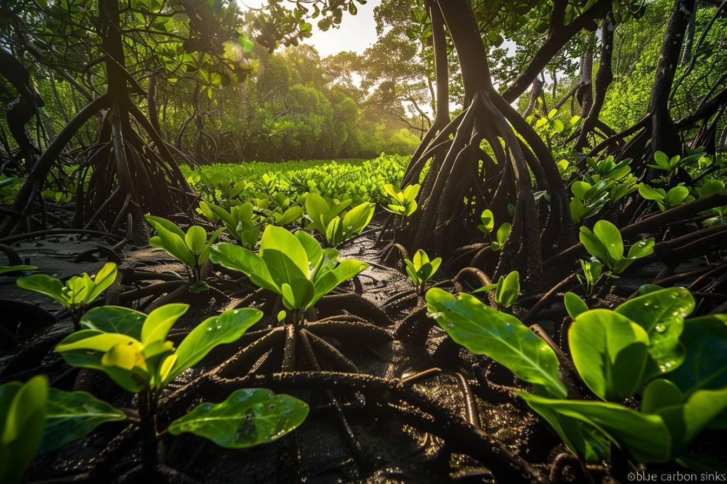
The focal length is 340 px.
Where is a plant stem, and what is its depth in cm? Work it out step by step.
Position in the image: (148, 429)
Opposite edges: (147, 389), (150, 471)
Apparent size = √((150 - 147)² + (471 - 389)²) = 82 px
True size ≈ 8.5 cm
Distance = focal length · true size / apparent size = 340 · 8.5 / 82 = 35.2 cm
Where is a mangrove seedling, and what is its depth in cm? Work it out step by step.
Position in the image: (163, 363)
Opposite edges: (82, 325), (291, 428)
Apparent size = √((291 - 82)² + (428 - 325)²) = 233 px
True size ≈ 22.8 cm
Distance = focal length · true size / apparent size = 340 · 22.8 / 233 = 33.3 cm
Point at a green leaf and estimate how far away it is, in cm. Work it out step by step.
Position in the image: (616, 424)
Opposite edges: (518, 391), (669, 446)
Apparent size = √((669 - 518)² + (446 - 391)²) = 161 px
True size ≈ 12.0 cm
Distance = focal length · true size / apparent size = 340 · 12.0 / 161 = 25.3 cm
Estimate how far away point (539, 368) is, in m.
0.34
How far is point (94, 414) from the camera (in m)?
0.31
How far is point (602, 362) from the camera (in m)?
0.32
